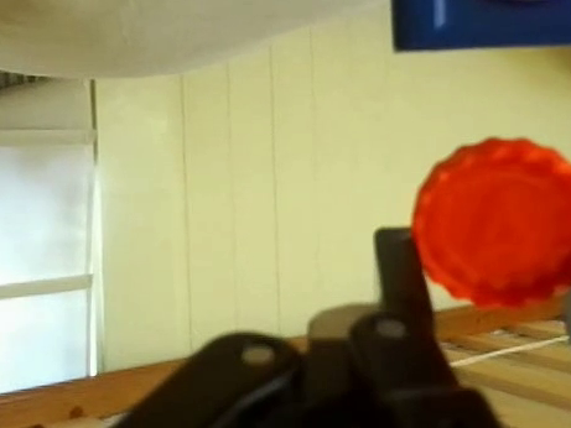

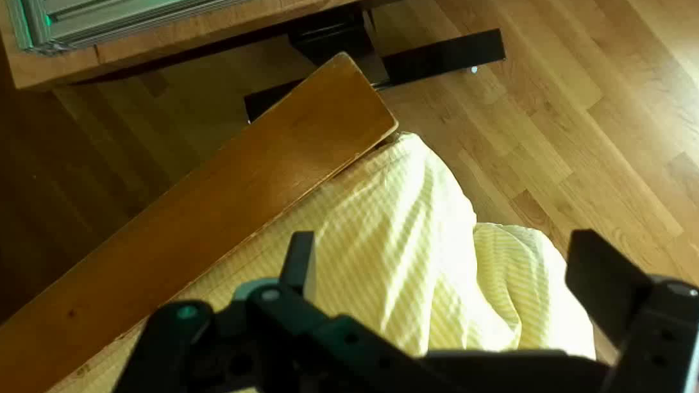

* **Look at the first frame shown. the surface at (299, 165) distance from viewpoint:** 5 feet
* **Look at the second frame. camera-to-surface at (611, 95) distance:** 4 feet
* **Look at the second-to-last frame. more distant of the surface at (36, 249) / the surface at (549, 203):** the surface at (36, 249)
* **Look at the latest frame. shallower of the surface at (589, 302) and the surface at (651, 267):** the surface at (589, 302)
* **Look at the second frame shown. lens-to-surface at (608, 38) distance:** 4 feet
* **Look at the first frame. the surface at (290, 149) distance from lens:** 5 feet
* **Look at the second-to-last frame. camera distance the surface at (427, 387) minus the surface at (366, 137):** -5 feet
